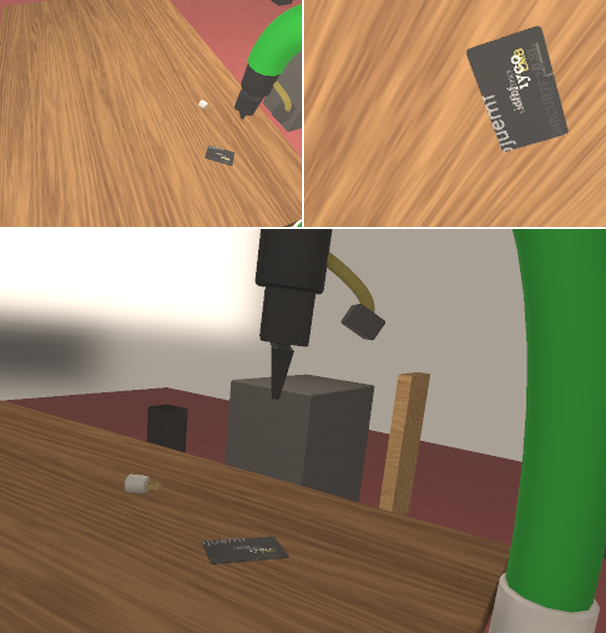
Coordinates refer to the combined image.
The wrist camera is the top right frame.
<question>how far away is the card at pixel <518, 88> from the camera in this shot
A) 0.255 metres B) 0.124 metres C) 0.087 metres D) 0.178 metres</question>
<answer>A) 0.255 metres</answer>
<question>What's the camera depth reading for the spot at pixel <571, 114>?
A) 0.145 metres B) 0.260 metres</question>
<answer>B) 0.260 metres</answer>
<question>Please compute the straight-line distance between the card at pixel <518, 88> and the spot at pixel <413, 3>.
A) 0.215 metres B) 0.332 metres C) 0.140 metres D) 0.091 metres</question>
<answer>D) 0.091 metres</answer>
<question>Estimate the camera's range to the spot at pixel <396, 172>.
A) 0.952 metres B) 0.296 metres C) 0.531 metres</question>
<answer>B) 0.296 metres</answer>
<question>How far into the scene is the spot at pixel <413, 3>, counting from the camera?
A) 0.124 metres B) 0.240 metres</question>
<answer>B) 0.240 metres</answer>
